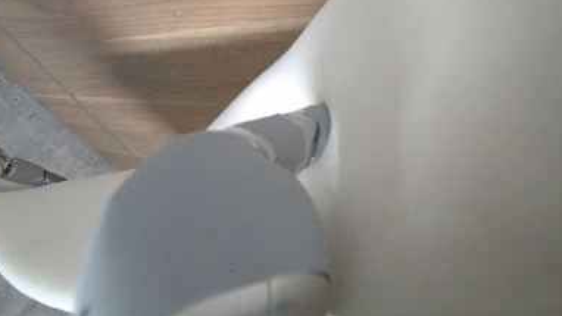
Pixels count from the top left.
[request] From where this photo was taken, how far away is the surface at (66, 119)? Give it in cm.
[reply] 94.3 centimetres
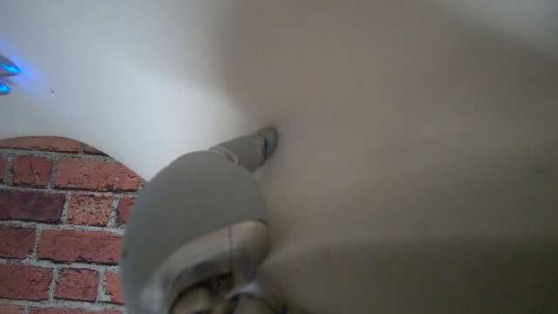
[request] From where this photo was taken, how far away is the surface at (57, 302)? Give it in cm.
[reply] 38.3 centimetres
